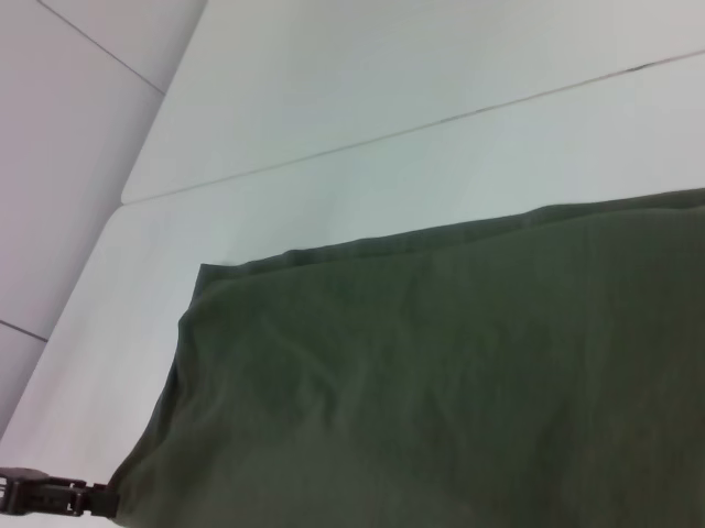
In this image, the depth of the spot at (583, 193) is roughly 15 inches.
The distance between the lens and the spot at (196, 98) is 35 inches.
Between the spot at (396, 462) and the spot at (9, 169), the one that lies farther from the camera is the spot at (9, 169).
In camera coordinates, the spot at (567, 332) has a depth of 13 inches.
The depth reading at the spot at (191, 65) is 38 inches.
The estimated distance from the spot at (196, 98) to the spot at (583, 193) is 25 inches.
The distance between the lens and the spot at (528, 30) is 19 inches.
